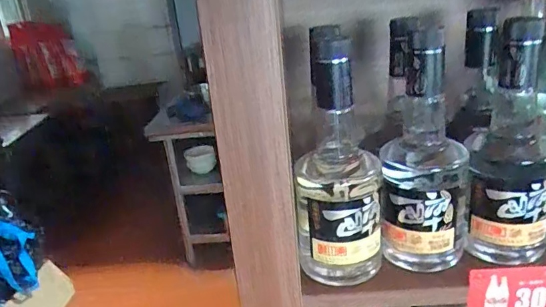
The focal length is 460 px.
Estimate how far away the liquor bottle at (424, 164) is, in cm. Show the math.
Endpoints: (423, 27), (423, 272)
True size ≈ 23.0 cm
Size in pixels = 272 − 27 = 245 px
Depth = focal length × true size / size in pixels = 460 × 23.0 / 245 = 43.2 cm
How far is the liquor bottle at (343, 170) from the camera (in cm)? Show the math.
Endpoints: (336, 24), (336, 285)
True size ≈ 24.1 cm
Size in pixels = 285 − 24 = 261 px
Depth = focal length × true size / size in pixels = 460 × 24.1 / 261 = 42.5 cm
